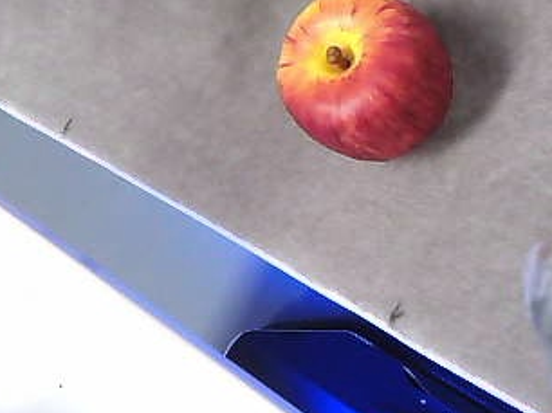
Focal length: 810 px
Query: How wide should I open the fingers to get around the apple located at <367, 69> in centimeters? Format: JSON
Result: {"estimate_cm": 7.3}
